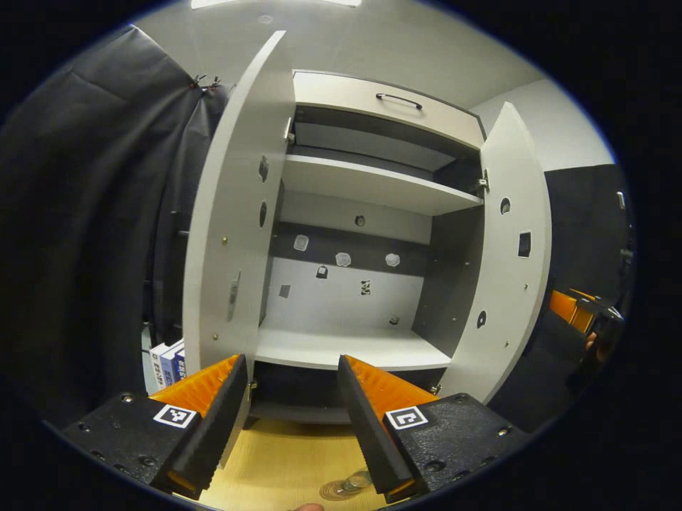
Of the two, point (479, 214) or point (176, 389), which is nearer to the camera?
point (176, 389)

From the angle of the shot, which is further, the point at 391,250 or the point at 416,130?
the point at 391,250

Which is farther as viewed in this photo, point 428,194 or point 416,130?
point 428,194

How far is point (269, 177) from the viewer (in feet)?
0.872

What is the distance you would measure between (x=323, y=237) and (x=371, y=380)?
1.863 feet

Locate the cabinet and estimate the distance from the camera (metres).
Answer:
(367, 213), 0.673 metres

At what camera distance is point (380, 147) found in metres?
0.570

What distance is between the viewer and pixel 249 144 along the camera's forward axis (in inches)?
6.34

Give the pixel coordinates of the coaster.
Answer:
(337, 490)

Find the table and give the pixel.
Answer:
[282, 461]

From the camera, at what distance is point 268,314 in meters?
0.631

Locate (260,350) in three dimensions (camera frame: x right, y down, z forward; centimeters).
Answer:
(-14.6, 20.7, 37.7)

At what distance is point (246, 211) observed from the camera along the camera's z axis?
0.195m

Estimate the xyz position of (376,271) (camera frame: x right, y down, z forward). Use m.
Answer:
(0.108, 0.053, 0.672)

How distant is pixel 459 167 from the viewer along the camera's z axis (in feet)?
1.742

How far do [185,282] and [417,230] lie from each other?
67.9 cm

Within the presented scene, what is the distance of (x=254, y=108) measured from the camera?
15.0 centimetres

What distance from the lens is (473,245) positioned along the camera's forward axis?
1.573ft

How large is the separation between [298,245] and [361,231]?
0.625ft

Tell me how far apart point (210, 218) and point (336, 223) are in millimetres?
551
